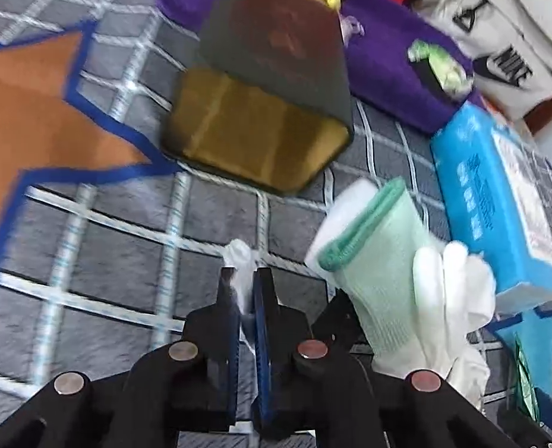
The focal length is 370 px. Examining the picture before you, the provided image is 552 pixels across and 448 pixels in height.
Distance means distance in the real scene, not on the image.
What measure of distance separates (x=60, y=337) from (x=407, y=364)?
0.147m

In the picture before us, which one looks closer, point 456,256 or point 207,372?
point 207,372

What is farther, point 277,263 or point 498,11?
point 498,11

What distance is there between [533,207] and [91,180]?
30.0 centimetres

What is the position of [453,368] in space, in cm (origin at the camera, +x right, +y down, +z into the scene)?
(9.5, 7.8, 16.8)

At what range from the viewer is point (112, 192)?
149 mm

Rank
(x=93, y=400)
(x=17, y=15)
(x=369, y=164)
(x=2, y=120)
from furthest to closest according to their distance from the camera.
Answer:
(x=369, y=164) → (x=17, y=15) → (x=2, y=120) → (x=93, y=400)

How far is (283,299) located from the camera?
0.168 m

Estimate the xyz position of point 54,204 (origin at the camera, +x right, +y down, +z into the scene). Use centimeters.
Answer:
(-9.2, -0.6, 13.2)

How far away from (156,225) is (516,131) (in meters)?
0.599

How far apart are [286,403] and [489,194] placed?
0.742 feet

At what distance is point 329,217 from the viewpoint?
0.193 metres

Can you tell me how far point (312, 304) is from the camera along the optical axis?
17.4cm

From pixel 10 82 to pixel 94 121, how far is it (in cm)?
5.4

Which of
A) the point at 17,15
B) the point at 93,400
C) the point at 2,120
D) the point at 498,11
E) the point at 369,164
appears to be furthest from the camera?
the point at 498,11

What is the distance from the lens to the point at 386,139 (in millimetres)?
270

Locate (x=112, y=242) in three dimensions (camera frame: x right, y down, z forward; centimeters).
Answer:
(-6.7, 0.9, 13.9)

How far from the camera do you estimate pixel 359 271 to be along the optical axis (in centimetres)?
14.9

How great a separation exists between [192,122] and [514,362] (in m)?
0.293

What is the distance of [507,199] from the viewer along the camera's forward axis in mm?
218

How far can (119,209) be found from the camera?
14.7 cm

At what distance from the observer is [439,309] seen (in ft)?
0.500

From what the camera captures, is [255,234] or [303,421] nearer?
[303,421]
